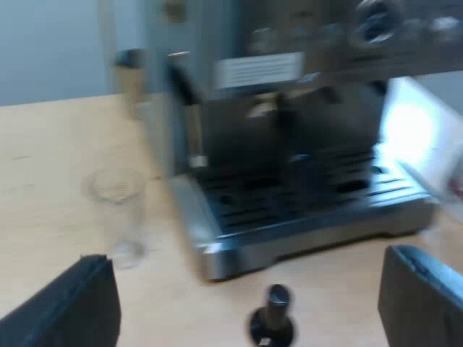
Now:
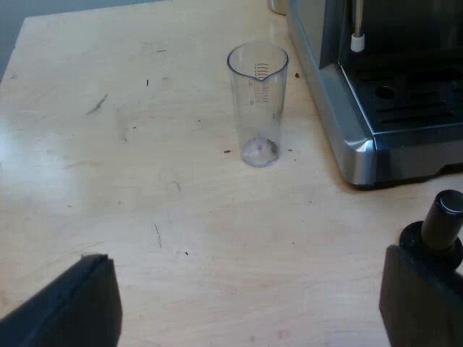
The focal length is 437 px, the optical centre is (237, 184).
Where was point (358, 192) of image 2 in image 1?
[214, 284]
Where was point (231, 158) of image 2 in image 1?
hidden
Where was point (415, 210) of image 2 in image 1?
[259, 295]
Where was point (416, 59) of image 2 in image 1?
[250, 167]
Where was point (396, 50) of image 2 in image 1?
[234, 161]
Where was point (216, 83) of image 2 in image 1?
[80, 188]
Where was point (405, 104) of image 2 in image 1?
[243, 208]
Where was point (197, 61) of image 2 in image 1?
[60, 167]
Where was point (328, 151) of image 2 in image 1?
[187, 248]
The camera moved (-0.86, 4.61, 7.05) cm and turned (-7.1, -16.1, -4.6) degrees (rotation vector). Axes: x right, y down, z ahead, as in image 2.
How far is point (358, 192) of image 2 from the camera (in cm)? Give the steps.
In image 1: (214, 284)
Lens distortion: small
Without the rotation = (214, 284) rotated by (7.1, 16.1, 4.6) degrees = (332, 232)
Disparity in y = 232 - 192 = 40 px
Pixels from centre = 232 - 184 = 48 px
Depth = (focal length * move down - pixels from centre * move ahead) / disparity = (437 * 4.61 - 48 * 7.05) / 40 = (2014.57 - 338.4) / 40 = 1676.17 / 40 = 41.9 cm
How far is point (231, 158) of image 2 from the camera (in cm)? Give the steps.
In image 1: hidden, so can't triangulate
Depth ~ 45.1 cm
